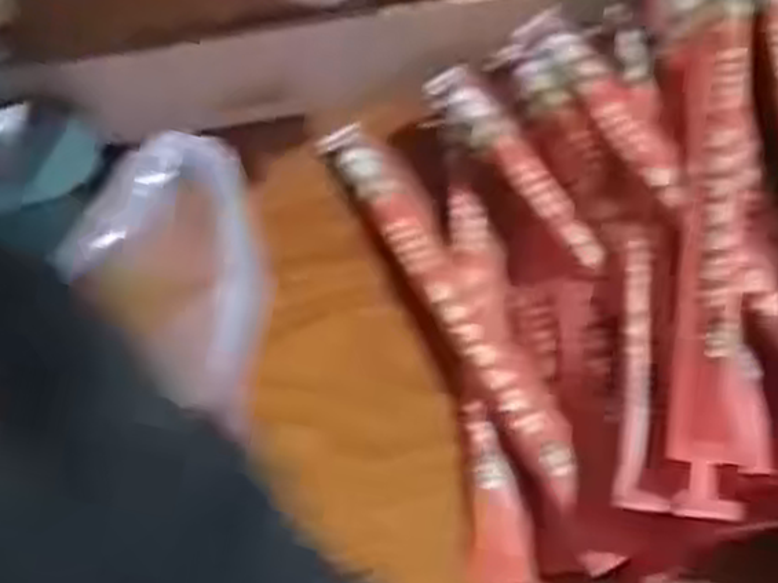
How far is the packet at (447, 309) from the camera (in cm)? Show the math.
Edge pixels: (335, 128), (573, 505)
Actual span ≈ 24.6 cm
Span in the image = √((573 − 335)² + (505 − 128)²) = 446 px
Focal length ≈ 1100 px
Depth = focal length × actual span ÷ span in the image = 1100 × 24.6 ÷ 446 = 60.7 cm
